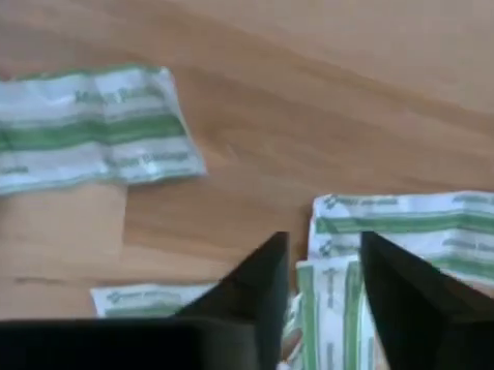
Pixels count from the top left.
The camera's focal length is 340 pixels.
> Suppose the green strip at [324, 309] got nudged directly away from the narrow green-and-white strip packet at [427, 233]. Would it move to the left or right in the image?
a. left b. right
a
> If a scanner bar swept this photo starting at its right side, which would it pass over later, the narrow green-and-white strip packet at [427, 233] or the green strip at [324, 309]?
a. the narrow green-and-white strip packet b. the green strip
b
